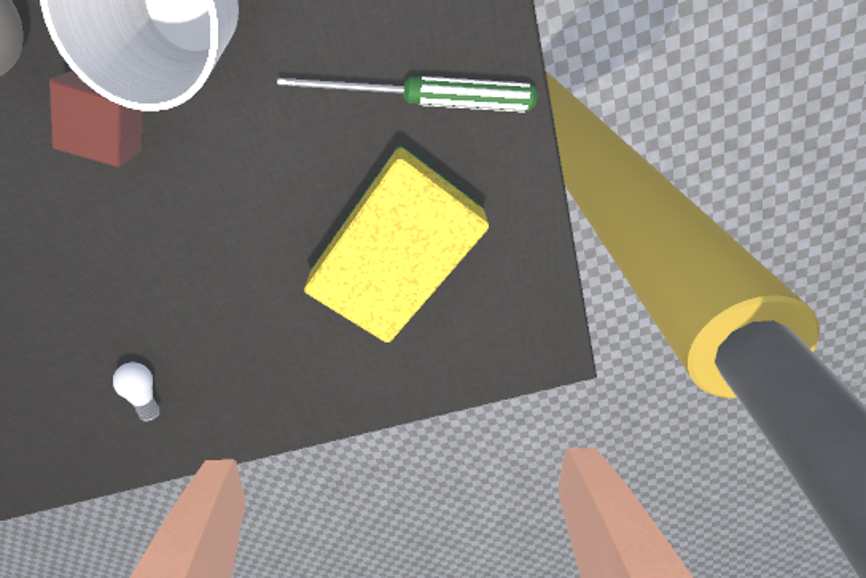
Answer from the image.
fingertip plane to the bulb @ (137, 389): 27.5 centimetres.
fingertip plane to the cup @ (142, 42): 26.6 centimetres.
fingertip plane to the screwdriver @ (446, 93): 27.3 centimetres.
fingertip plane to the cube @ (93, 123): 25.7 centimetres.
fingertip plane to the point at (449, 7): 28.7 centimetres.
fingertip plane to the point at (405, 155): 27.0 centimetres.
